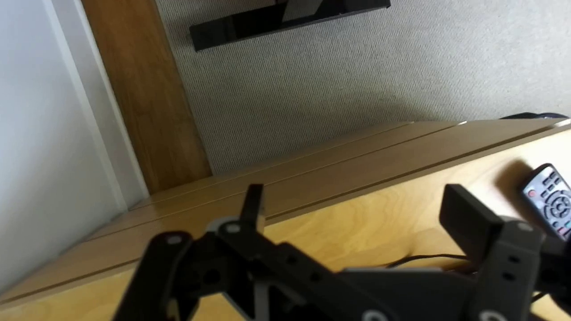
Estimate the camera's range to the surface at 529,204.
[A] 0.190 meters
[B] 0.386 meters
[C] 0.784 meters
B
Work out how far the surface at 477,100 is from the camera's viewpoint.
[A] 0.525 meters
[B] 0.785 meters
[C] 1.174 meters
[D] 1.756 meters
C
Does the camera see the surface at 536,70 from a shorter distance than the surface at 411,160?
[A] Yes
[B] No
B
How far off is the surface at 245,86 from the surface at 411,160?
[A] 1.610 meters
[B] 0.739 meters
B
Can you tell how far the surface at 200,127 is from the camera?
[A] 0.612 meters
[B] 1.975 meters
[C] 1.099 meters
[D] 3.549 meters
C
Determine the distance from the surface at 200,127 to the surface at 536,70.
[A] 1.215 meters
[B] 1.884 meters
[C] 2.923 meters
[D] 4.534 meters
A
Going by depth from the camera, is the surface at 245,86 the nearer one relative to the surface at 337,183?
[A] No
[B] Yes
A
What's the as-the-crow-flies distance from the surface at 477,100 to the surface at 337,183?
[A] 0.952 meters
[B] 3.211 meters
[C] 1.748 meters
A
